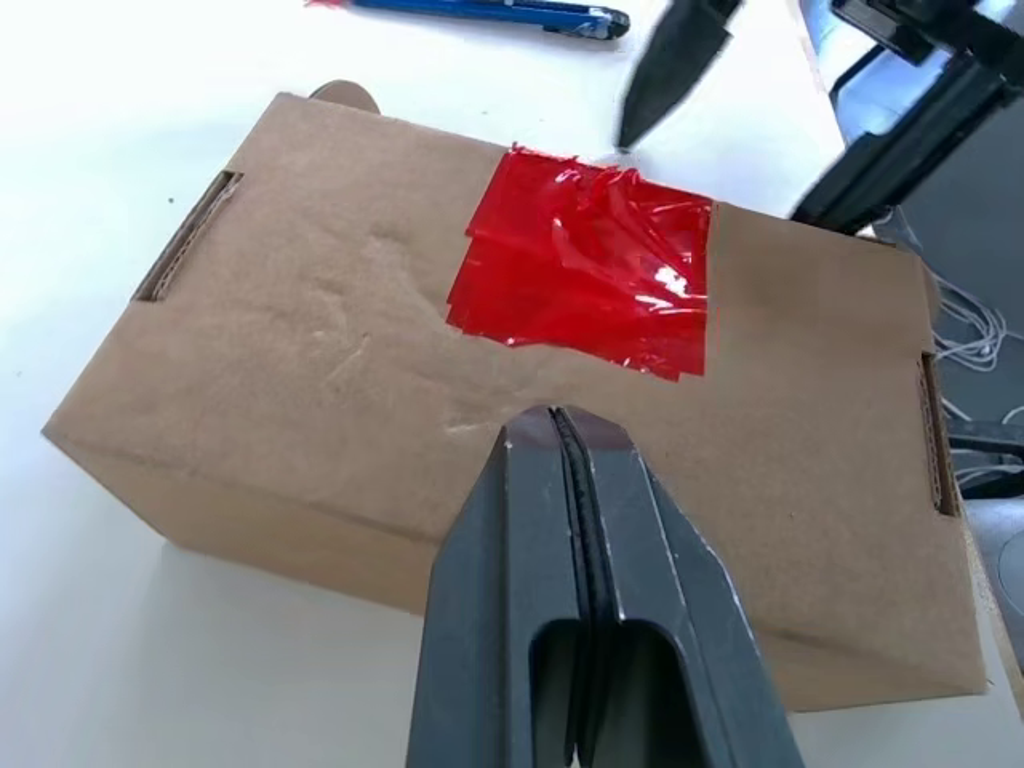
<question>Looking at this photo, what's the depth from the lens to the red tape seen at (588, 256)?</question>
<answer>about 135 mm</answer>
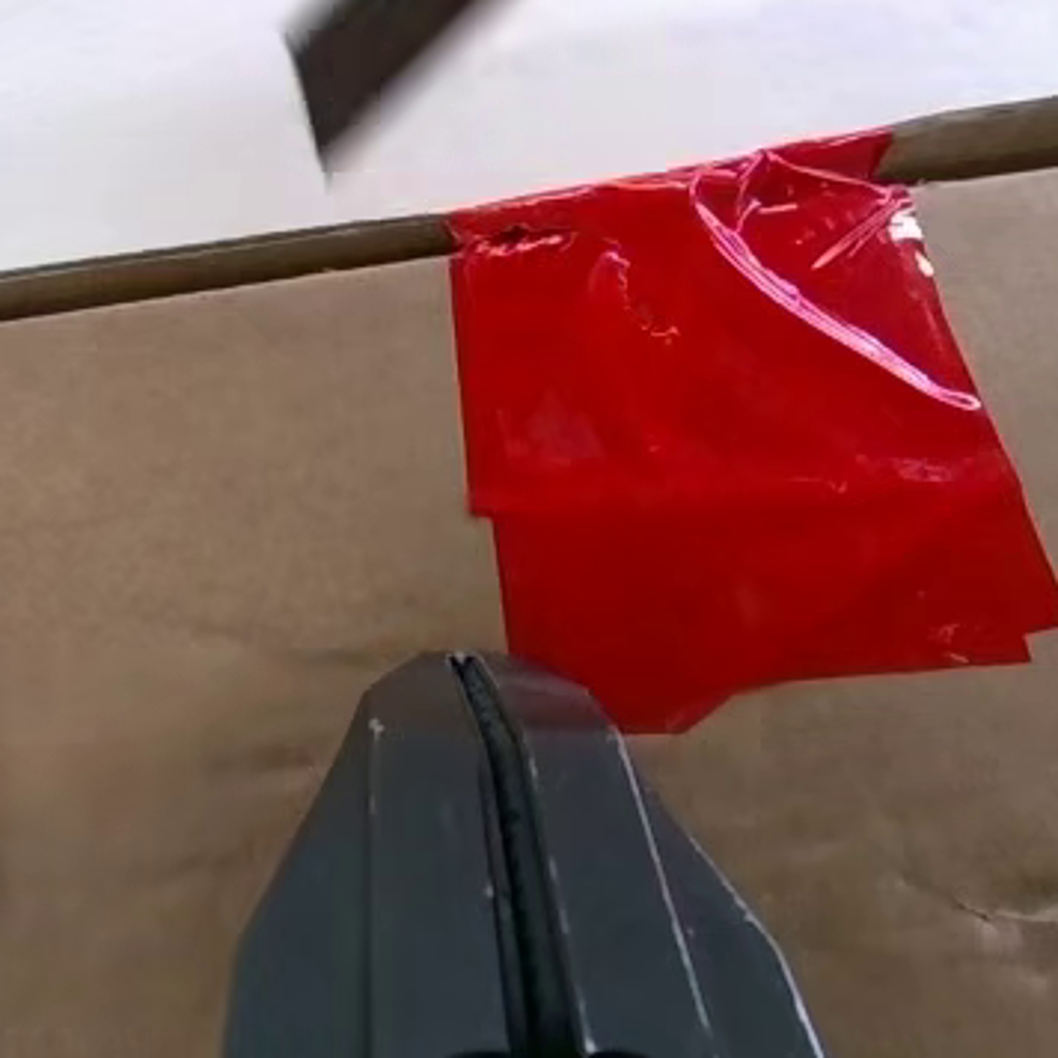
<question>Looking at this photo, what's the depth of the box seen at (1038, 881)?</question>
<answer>about 95 mm</answer>
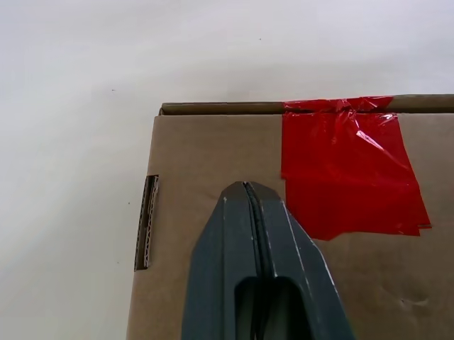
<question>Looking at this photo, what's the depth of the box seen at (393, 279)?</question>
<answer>about 86 mm</answer>
